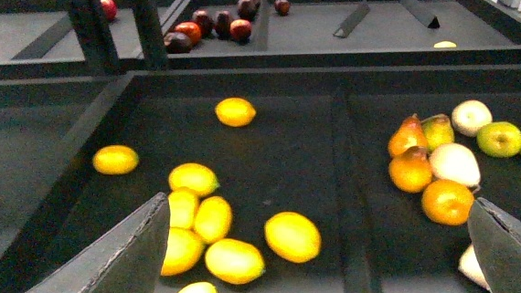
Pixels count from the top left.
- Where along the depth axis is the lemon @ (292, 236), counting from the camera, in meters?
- Looking through the camera, the lemon @ (292, 236) is about 0.510 meters away.
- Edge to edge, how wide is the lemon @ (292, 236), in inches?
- Side to side, the width of the lemon @ (292, 236) is about 3.2 inches.
